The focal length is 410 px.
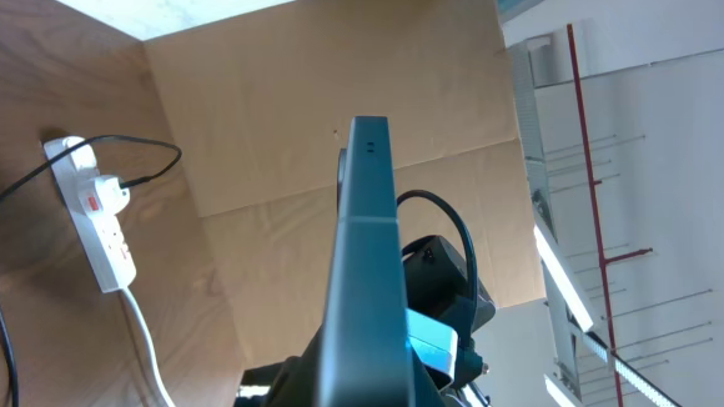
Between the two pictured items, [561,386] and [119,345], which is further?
[561,386]

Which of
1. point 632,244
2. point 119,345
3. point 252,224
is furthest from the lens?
point 632,244

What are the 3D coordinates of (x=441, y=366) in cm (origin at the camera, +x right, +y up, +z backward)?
(3.3, -6.8, -17.0)

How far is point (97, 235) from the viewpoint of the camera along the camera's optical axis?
1.670 ft

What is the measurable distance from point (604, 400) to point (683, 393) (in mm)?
600

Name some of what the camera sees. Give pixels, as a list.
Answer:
- phone [366,277]
- thick white cord [151,351]

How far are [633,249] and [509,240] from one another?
304.4cm

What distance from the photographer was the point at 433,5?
870mm

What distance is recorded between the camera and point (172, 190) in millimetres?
840

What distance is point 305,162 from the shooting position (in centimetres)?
93.3

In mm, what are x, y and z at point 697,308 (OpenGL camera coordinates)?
(2673, -842, -3239)

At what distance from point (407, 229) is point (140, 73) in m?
0.672

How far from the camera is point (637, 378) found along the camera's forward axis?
2927 millimetres

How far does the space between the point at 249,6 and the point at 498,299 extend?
0.890m

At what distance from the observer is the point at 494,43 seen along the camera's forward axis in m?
0.895

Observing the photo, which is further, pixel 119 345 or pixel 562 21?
pixel 562 21

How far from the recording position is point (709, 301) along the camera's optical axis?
311.1cm

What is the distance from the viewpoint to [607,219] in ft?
10.952
